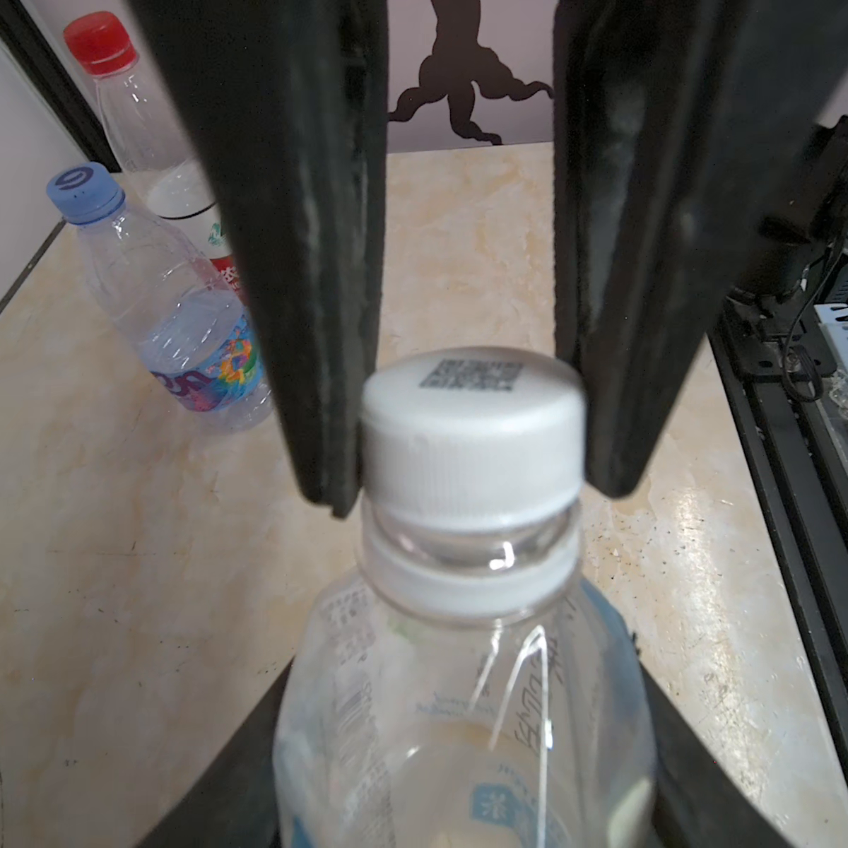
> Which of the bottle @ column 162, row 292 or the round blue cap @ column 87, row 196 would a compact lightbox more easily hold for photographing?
the round blue cap
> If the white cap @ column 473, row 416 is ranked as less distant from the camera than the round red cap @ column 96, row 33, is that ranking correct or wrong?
correct
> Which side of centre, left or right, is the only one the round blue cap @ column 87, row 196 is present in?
left
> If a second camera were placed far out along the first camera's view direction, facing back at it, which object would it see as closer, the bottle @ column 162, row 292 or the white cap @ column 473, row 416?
the bottle
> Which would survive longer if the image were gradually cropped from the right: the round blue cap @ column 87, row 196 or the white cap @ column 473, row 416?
the round blue cap
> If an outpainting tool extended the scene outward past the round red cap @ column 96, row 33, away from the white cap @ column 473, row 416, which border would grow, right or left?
left
